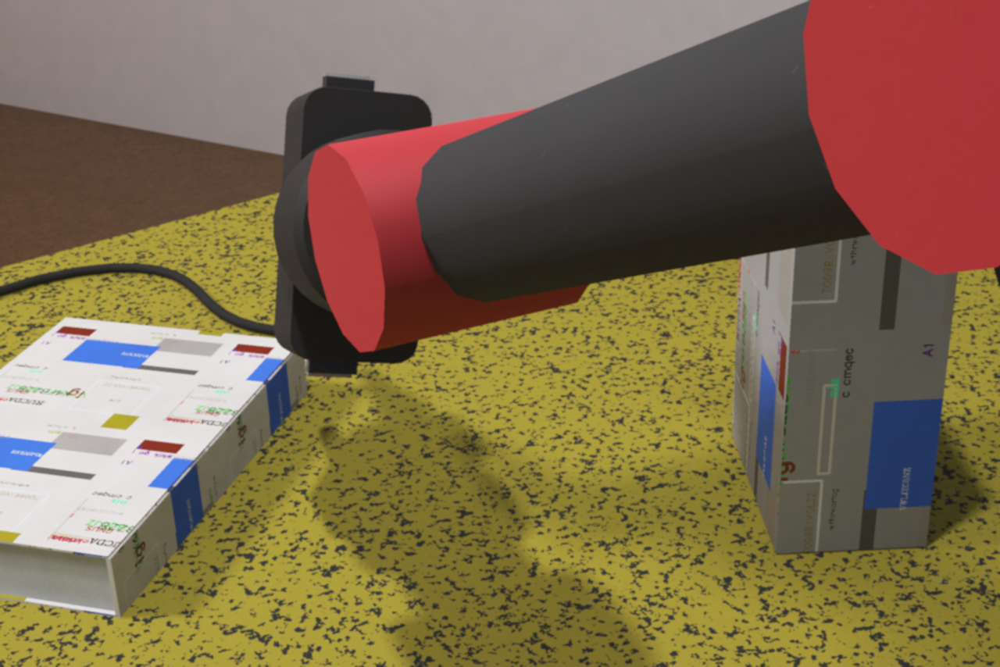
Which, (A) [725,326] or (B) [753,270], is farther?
(A) [725,326]

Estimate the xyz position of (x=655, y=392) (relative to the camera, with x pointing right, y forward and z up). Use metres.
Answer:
(0.075, 0.708, -0.028)

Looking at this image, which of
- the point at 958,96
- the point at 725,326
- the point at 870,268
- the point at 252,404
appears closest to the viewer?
the point at 958,96

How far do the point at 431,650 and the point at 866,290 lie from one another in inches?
8.05

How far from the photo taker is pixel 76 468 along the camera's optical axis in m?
0.60

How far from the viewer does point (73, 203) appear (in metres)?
3.58

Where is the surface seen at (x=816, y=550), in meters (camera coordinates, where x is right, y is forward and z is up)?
(0.125, 0.582, -0.085)

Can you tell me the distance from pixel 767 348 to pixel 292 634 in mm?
213

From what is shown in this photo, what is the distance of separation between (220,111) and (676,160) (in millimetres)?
3742

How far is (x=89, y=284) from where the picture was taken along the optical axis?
0.84 metres

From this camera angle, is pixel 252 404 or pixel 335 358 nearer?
pixel 335 358

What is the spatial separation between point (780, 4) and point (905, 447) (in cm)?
257.0

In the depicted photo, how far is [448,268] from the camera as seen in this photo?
1.310 ft

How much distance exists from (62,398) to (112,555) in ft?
0.44

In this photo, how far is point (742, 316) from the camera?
2.067 ft

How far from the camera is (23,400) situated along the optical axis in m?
0.66

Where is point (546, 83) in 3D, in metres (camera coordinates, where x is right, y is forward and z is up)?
(0.106, 3.358, 0.570)

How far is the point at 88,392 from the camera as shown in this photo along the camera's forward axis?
664 millimetres

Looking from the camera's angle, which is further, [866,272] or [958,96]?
[866,272]

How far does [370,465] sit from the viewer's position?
65.3 centimetres

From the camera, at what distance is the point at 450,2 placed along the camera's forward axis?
11.181 ft

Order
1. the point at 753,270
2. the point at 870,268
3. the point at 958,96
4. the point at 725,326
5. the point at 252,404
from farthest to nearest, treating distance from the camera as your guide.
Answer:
the point at 725,326, the point at 252,404, the point at 753,270, the point at 870,268, the point at 958,96

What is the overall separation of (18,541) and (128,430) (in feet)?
0.28
